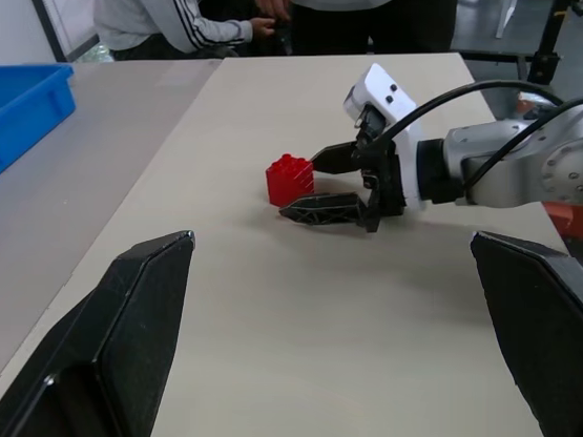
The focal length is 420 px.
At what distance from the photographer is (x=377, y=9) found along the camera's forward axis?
0.851m

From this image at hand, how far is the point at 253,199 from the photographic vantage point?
15.61 inches

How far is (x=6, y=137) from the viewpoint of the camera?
0.478 meters

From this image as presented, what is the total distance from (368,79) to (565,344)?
255 mm

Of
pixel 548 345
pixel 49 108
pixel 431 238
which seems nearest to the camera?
pixel 548 345

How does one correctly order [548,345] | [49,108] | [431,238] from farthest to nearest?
[49,108], [431,238], [548,345]

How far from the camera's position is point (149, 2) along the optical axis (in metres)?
1.086

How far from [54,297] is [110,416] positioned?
11.90 inches

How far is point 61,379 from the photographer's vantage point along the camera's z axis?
57mm

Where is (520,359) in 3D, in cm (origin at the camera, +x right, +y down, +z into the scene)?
(4.5, 2.8, 8.0)

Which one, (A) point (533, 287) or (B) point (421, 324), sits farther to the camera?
(B) point (421, 324)

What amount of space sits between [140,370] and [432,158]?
0.279m

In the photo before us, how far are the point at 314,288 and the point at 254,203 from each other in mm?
119

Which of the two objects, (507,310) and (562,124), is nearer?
(507,310)

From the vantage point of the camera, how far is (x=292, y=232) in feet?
1.161

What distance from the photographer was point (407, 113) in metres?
0.306

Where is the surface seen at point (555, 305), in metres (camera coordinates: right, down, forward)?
(0.045, 0.015, 0.070)

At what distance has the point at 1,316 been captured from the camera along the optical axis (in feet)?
1.024

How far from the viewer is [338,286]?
1.001 ft

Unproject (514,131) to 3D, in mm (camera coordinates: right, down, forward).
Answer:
(157, -61, 289)

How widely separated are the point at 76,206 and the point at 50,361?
0.404 metres

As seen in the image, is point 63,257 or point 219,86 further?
point 219,86

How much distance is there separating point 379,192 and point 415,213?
57 millimetres
